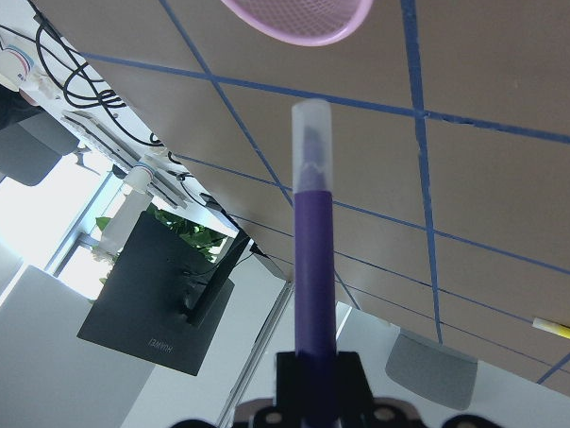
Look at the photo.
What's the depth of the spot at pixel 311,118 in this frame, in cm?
17.1 cm
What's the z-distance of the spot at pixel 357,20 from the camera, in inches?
7.7 in
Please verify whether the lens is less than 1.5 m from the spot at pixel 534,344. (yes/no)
yes
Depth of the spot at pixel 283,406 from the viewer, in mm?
115 mm
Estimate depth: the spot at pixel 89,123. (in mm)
1083 mm
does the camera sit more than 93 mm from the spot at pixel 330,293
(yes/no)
yes
